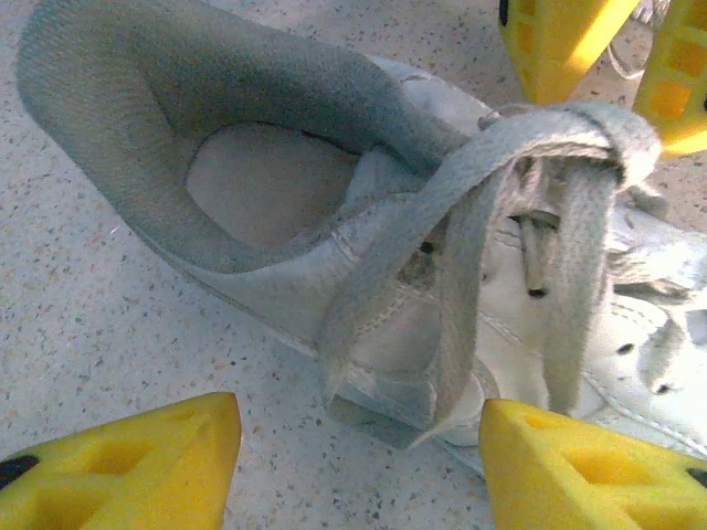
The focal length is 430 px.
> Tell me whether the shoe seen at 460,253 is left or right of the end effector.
right
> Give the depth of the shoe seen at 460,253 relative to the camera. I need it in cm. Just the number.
7.5
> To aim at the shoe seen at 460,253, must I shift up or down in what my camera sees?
up
